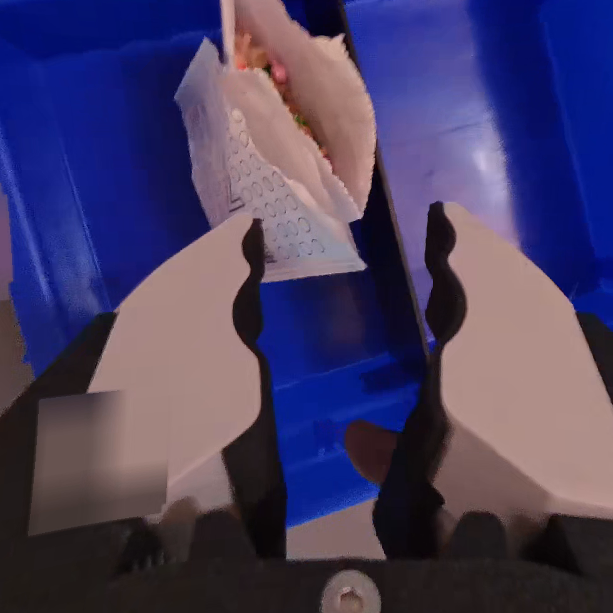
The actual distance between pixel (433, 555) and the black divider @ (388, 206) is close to 148 mm.
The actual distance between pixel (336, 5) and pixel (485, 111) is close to 119 mm.
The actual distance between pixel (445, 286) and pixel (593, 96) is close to 213 mm.
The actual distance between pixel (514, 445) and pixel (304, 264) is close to 114 mm.
